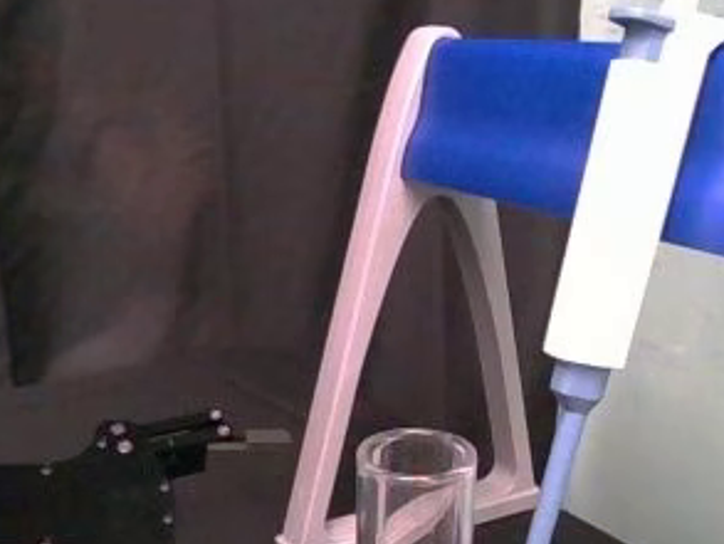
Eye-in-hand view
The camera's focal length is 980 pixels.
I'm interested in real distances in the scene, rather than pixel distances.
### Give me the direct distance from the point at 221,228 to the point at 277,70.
0.139 m

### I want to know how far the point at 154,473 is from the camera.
0.356 m

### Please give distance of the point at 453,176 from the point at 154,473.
0.193 m

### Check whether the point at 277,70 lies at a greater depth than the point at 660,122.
yes

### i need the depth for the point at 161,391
0.756 m

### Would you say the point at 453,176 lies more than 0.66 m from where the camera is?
no

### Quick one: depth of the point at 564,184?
0.389 m

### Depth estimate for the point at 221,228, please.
0.826 m

